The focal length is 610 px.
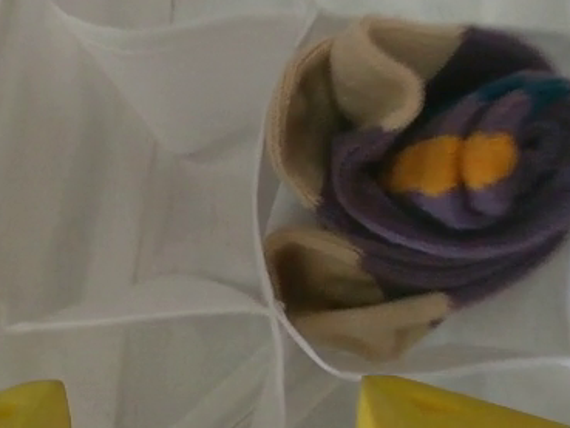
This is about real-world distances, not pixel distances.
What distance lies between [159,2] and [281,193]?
129 mm

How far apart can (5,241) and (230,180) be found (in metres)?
0.11

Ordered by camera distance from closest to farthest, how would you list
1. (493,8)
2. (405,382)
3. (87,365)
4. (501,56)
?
(405,382)
(501,56)
(87,365)
(493,8)

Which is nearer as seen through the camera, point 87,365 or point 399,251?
point 399,251

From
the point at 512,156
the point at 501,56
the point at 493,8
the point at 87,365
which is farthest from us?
the point at 493,8

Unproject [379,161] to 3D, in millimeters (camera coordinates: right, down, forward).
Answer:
(20, -12, 135)

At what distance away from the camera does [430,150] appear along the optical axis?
0.13 meters

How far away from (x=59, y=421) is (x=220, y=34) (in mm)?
99

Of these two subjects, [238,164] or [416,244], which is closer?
[416,244]

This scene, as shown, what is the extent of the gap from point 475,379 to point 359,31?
0.460 ft

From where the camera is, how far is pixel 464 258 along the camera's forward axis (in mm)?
136

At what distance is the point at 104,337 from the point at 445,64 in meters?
0.15

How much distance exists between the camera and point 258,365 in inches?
8.60

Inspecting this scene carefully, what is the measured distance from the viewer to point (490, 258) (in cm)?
13.6

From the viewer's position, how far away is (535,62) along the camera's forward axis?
0.470 ft

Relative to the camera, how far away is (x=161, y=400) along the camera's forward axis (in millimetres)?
216

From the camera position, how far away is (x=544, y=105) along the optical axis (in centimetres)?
12.3

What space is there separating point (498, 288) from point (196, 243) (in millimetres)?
116

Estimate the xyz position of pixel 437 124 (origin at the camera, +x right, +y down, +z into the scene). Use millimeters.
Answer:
(31, -18, 127)

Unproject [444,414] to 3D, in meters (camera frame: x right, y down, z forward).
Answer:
(0.020, 0.025, 0.081)

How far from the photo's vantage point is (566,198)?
12.4 centimetres

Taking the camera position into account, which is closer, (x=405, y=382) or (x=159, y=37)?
(x=405, y=382)

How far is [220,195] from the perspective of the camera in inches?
8.94
